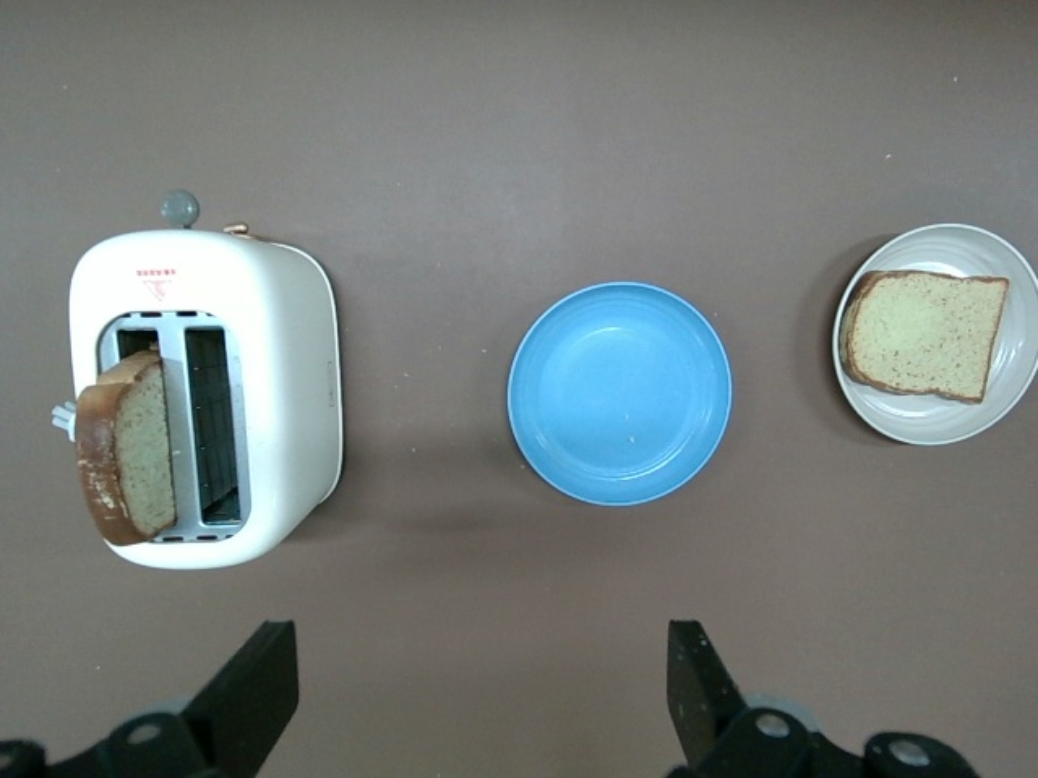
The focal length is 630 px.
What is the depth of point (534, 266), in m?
0.56
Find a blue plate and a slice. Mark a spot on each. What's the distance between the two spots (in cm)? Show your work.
Blue plate: pixel (621, 376), depth: about 56.7 cm
Slice: pixel (917, 328), depth: about 55.7 cm
Offset in the image plane: about 26.7 cm
Depth offset = 56.7 - 55.7 = 1.0 cm
Total distance = sqrt(offset in the image plane^2 + depth offset^2) = sqrt(26.7^2 + 1.0^2) = 26.7 cm
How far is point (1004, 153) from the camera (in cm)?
56.3
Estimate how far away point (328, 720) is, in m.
0.61
